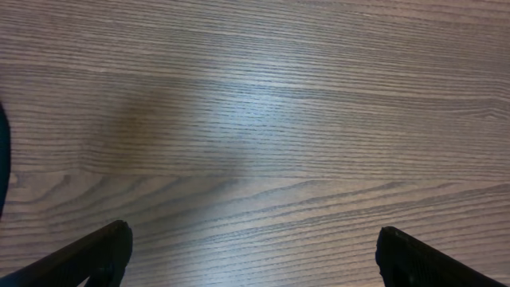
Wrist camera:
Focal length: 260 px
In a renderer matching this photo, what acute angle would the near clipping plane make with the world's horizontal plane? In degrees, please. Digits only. 13
